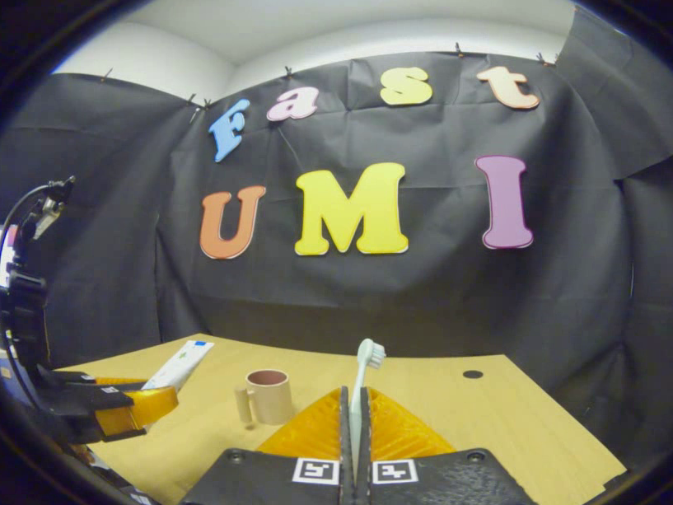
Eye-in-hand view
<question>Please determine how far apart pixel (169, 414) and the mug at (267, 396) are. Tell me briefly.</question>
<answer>I'd say 24.5 cm.</answer>
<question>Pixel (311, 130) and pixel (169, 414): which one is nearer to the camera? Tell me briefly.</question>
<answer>Pretty sure it's pixel (169, 414).</answer>
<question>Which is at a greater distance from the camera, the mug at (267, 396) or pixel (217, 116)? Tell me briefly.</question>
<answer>Pixel (217, 116) is farther.</answer>
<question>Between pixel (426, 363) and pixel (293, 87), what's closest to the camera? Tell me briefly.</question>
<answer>It's pixel (426, 363).</answer>
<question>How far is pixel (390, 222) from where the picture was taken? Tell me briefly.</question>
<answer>About 75.1 cm from the camera.</answer>
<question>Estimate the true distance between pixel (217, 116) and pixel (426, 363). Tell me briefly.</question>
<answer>Straight line: 156.8 cm.</answer>
